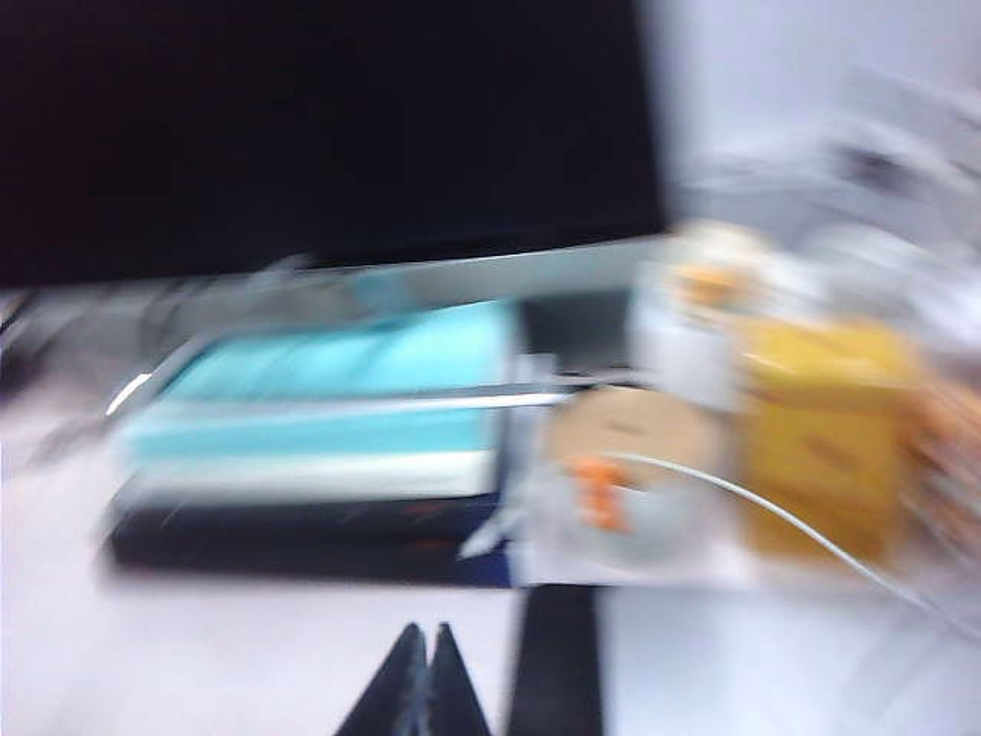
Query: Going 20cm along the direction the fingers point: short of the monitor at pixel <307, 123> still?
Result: Yes
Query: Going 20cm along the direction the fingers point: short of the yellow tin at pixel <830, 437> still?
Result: Yes
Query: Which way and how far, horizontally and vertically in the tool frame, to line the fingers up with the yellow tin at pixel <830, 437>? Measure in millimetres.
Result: 185mm right, 152mm down
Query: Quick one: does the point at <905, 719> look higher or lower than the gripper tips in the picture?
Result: Lower
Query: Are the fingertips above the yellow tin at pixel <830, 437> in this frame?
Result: No
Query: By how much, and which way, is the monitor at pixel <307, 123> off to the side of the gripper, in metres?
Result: 0.115m left
